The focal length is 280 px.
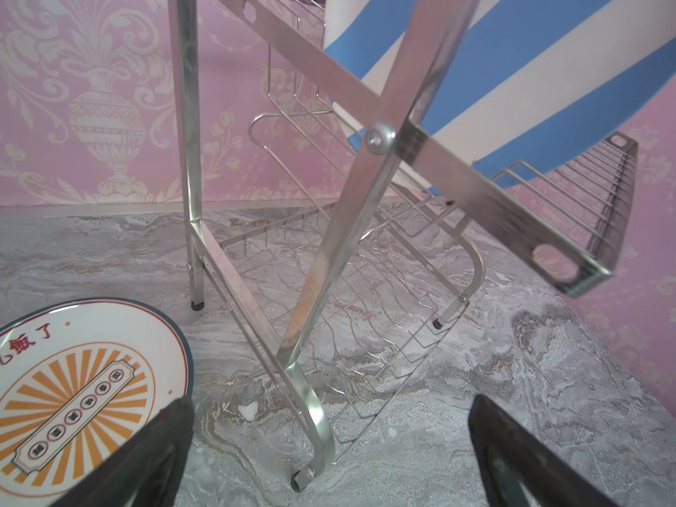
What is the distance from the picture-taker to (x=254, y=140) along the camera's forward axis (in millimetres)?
472

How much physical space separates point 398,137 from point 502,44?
116mm

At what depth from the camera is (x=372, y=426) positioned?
0.35 m

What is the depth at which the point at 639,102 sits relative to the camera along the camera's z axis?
12.8cm

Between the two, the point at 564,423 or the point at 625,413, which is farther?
the point at 625,413

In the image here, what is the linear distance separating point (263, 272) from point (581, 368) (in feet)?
2.03

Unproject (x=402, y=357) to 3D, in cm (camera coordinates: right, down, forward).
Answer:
(9.6, 14.7, 43.4)

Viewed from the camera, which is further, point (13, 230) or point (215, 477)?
point (13, 230)

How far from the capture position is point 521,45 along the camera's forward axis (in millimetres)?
148

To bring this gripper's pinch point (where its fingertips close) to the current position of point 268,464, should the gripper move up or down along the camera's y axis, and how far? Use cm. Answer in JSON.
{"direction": "down", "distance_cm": 15.5}

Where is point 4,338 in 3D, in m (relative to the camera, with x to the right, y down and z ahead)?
(-0.323, 0.077, 0.267)

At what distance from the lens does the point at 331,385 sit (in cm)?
37.0

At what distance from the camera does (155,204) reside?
46.2cm

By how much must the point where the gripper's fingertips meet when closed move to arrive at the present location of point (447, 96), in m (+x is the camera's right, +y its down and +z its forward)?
(0.069, -0.139, 0.078)

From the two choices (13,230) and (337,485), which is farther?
(13,230)

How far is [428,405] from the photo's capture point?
0.40 metres

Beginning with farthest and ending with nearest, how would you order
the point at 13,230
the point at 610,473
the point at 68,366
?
the point at 610,473, the point at 13,230, the point at 68,366

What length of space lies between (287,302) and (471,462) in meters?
0.31

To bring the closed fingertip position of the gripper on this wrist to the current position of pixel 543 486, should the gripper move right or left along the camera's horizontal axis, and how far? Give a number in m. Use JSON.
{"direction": "right", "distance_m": 0.049}

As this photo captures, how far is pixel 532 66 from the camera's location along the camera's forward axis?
0.15m

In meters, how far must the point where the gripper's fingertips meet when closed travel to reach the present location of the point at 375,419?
0.31

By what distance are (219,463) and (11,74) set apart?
45.1 centimetres

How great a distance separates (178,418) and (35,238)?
444mm

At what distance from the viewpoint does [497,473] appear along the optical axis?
85mm

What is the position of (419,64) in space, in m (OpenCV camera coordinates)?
(0.022, -0.048, 0.077)

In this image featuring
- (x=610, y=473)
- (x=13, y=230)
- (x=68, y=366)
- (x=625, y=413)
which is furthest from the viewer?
(x=625, y=413)

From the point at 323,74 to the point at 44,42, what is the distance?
0.39 metres
